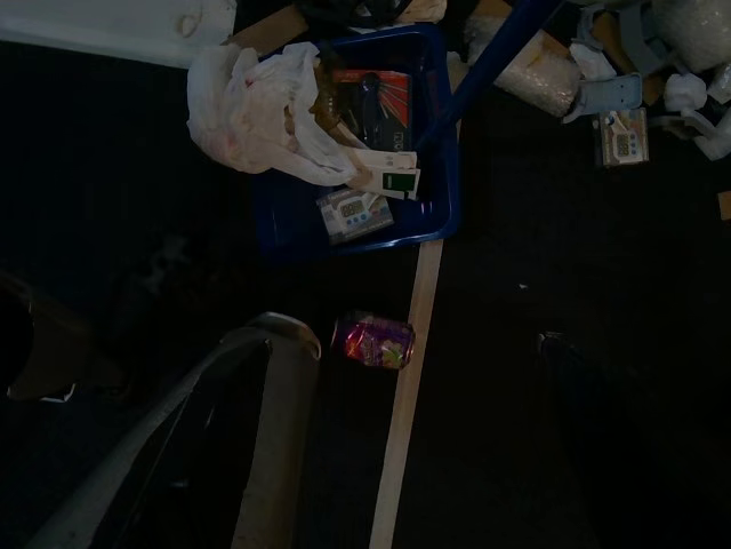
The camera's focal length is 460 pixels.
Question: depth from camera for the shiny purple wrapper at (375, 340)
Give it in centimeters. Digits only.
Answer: 58.4

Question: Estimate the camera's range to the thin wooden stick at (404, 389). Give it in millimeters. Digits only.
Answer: 638

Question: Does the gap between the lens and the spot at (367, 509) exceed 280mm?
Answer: Yes.

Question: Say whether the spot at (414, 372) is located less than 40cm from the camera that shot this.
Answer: No.

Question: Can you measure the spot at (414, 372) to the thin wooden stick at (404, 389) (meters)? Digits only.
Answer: 0.028

